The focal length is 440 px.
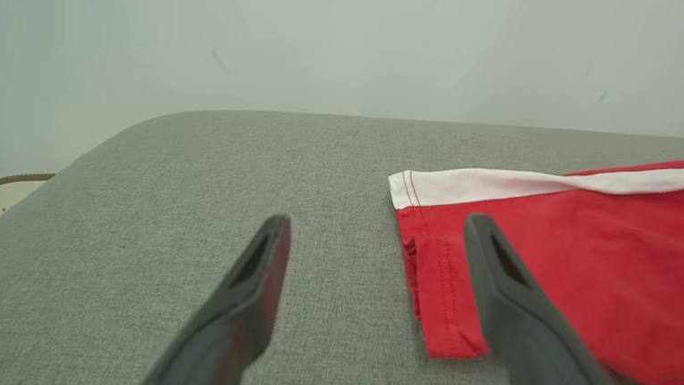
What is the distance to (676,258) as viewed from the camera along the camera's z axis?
225 millimetres

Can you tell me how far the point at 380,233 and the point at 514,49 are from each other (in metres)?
0.426

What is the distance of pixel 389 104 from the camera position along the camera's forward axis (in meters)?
0.628

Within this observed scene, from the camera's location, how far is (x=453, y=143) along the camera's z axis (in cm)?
39.7

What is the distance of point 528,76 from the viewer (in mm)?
590

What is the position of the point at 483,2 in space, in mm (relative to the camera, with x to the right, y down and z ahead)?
(182, -246, 558)

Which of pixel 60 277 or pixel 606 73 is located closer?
pixel 60 277

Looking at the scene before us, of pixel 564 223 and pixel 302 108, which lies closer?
pixel 564 223

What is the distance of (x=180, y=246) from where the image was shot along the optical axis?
0.273 m

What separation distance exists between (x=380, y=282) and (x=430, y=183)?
3.18 inches

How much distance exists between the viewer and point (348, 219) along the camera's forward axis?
0.954 feet

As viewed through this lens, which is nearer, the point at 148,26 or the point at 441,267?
the point at 441,267

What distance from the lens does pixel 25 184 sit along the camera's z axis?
722 millimetres

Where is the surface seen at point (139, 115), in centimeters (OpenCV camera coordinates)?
(-30.5, -11.6, 67.4)

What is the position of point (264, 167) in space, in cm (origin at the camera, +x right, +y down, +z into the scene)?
(-6.3, -2.0, 35.7)

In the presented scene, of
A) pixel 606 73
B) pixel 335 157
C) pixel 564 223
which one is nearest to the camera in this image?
pixel 564 223

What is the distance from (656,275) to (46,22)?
30.17 inches

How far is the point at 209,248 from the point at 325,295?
0.083 metres

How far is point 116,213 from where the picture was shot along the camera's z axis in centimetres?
31.1

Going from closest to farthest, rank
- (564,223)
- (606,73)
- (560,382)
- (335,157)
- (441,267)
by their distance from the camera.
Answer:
(560,382) → (441,267) → (564,223) → (335,157) → (606,73)

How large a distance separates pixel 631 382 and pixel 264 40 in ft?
1.869

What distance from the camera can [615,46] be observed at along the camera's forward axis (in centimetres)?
56.0

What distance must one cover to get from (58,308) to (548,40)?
0.601 metres
